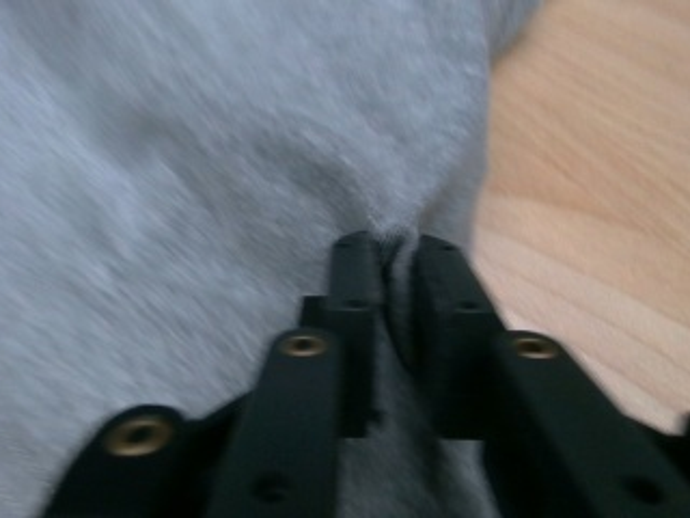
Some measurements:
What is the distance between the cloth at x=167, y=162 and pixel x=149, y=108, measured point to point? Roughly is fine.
20 mm
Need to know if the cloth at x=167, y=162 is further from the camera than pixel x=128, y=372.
yes
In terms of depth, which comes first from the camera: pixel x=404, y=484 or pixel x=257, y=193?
pixel x=404, y=484
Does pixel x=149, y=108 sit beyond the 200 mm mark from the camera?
no
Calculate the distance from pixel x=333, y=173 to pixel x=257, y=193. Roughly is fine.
18 mm
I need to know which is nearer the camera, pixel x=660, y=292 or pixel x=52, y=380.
pixel x=52, y=380
